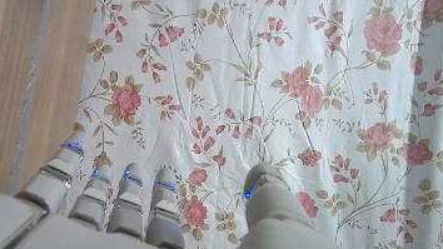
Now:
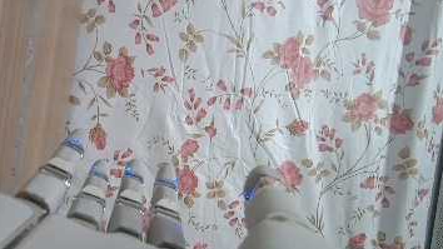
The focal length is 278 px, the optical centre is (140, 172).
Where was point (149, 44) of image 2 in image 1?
[156, 73]
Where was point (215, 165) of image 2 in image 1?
[225, 196]
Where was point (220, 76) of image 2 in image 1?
[229, 105]
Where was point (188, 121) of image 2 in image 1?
[196, 150]
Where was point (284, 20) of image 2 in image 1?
[292, 50]
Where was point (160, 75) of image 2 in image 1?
[167, 103]
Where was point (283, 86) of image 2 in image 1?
[293, 115]
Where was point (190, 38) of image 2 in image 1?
[197, 66]
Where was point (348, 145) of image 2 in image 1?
[364, 176]
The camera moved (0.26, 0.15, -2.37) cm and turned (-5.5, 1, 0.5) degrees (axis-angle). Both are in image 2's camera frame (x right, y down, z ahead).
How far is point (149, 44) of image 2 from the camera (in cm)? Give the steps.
Same point in image 1: (156, 73)
Lens distortion: small, but non-square pixels can throw off triangulation
Depth by eye ≈ 55.7 cm
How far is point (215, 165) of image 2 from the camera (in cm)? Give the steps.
Same point in image 1: (225, 196)
Lens distortion: small
With the camera's turn undone = (225, 196) rotated by (5.5, -1, -0.5) degrees = (220, 168)
Parallax in x = 220 − 215 = 5 px, too small to triangulate
Depth by eye ≈ 59.2 cm
